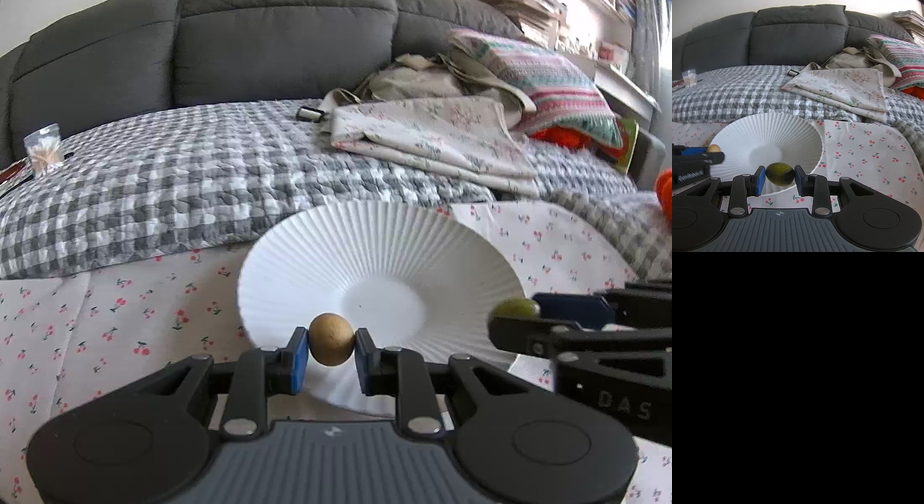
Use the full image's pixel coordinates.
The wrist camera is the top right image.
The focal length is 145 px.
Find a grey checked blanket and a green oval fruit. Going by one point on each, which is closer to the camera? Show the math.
Grey checked blanket: pixel (733, 99), depth ≈ 40.2 cm
Green oval fruit: pixel (780, 174), depth ≈ 13.2 cm
Comparison: 13.2 < 40.2
Answer: green oval fruit
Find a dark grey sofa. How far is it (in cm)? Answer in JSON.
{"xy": [790, 34], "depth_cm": 68.3}
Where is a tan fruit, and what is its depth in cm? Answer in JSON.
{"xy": [714, 148], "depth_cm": 20.4}
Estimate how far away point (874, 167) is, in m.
0.23
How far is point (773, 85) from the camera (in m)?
0.45
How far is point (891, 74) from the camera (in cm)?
36.3
